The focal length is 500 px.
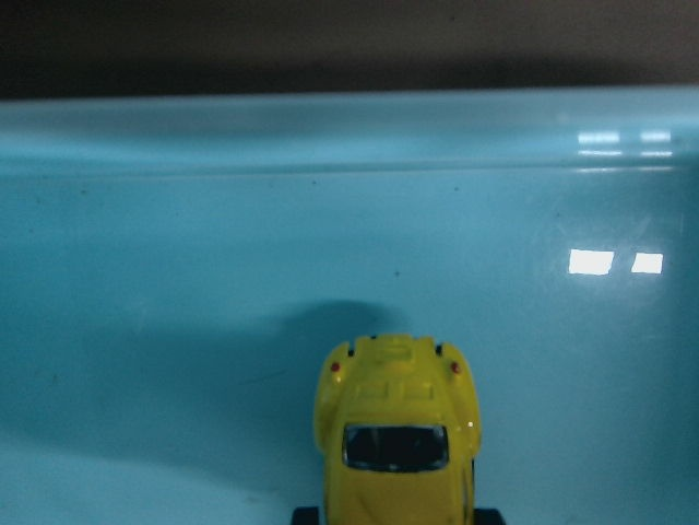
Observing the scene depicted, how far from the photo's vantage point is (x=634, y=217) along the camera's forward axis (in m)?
0.161

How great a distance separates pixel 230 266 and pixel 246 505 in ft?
0.286

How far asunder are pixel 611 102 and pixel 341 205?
0.089m

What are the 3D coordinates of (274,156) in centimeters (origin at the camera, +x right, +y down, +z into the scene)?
(-2.4, -3.2, 15.7)

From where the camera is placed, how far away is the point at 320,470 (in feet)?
0.582

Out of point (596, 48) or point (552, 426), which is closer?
point (596, 48)

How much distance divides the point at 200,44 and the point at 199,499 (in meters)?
0.152

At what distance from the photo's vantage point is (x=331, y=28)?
14.8 centimetres

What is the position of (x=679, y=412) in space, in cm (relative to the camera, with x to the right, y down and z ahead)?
(11.3, 5.2, 17.3)

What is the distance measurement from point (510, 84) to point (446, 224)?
0.046 meters

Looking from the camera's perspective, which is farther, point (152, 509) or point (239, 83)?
point (152, 509)

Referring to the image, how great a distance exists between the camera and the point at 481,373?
0.171 m

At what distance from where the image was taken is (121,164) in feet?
0.518

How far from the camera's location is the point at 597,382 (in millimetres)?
171

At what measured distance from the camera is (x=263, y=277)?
6.48 inches

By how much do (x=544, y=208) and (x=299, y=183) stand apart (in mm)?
78

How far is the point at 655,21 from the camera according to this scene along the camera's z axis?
0.152m

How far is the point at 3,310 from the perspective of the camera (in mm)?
167

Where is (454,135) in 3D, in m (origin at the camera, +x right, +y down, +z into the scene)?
(0.032, -0.039, 0.156)

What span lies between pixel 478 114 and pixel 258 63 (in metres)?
0.068
